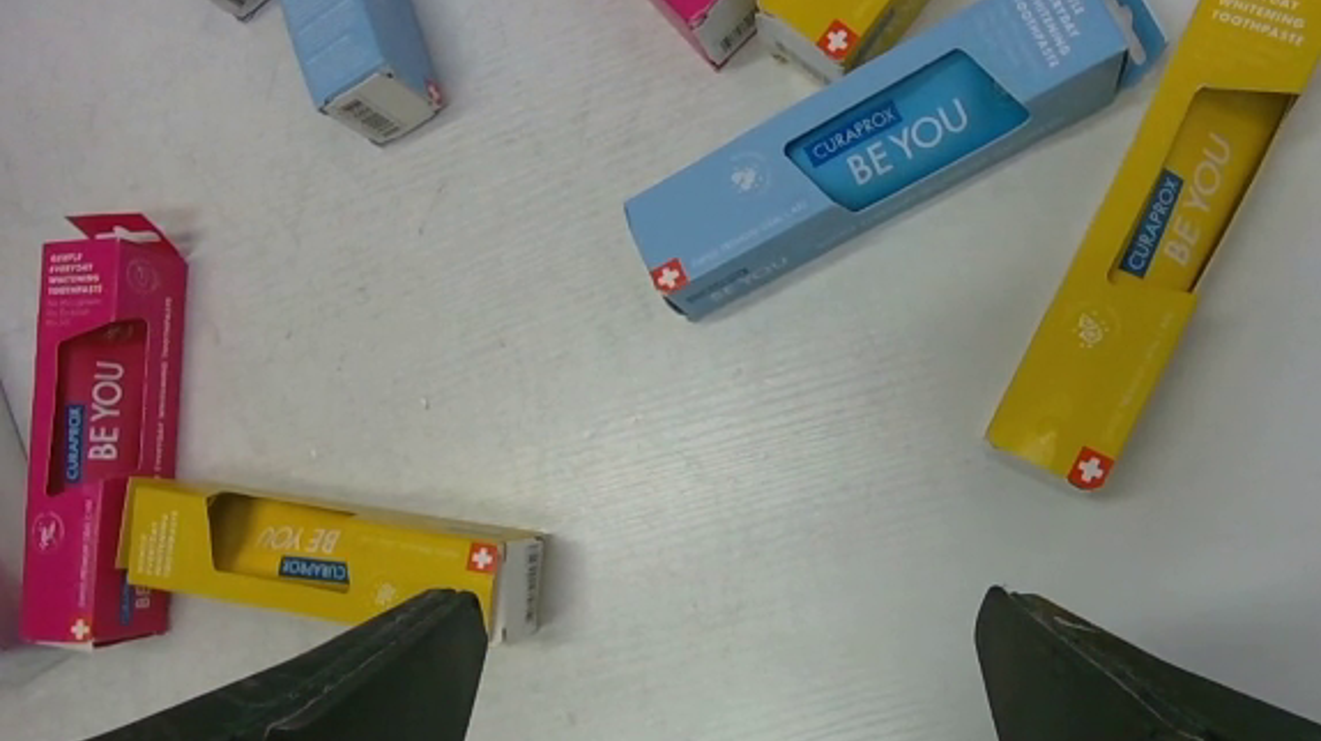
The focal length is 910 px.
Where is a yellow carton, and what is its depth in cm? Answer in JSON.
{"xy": [1271, 8], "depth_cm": 24.8}
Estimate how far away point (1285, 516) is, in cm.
27.1
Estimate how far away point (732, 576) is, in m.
0.31
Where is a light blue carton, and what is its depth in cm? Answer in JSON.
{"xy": [1041, 54], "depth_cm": 26.5}
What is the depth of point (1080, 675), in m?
0.10
